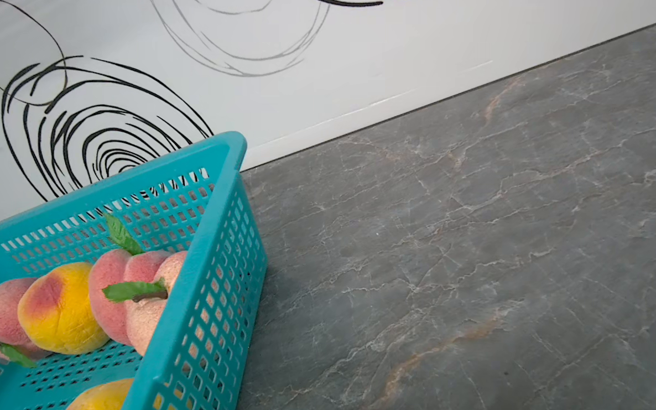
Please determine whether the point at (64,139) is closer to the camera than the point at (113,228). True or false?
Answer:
False.
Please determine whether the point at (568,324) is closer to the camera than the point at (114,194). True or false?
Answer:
True.
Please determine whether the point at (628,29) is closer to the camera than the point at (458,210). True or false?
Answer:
False.
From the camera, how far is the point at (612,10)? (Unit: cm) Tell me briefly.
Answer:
Roughly 38.9 centimeters.
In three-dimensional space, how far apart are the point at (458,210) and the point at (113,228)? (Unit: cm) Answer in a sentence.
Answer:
They're about 28.9 centimeters apart.
